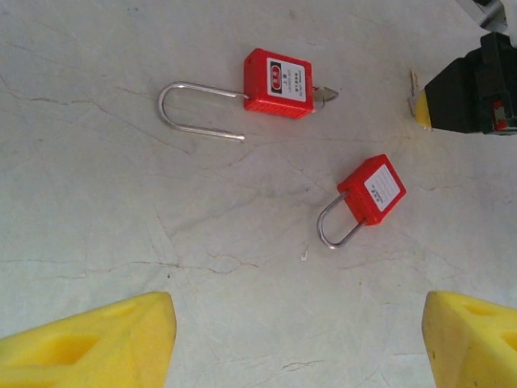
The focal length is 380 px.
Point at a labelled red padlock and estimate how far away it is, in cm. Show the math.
Position in the image: (372, 190)
Opposite edges: (341, 183), (377, 224)
Apparent size = √((377 − 341)² + (224 − 183)²) = 55 px
Physical size ≈ 4.1 cm
Distance from the camera = focal length × physical size ÷ apparent size = 380 × 4.1 ÷ 55 = 28.3 cm
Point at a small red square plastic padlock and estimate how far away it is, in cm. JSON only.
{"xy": [278, 82], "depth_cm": 25.3}
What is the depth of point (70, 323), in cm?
7.3
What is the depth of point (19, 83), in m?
0.189
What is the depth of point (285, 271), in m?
0.251
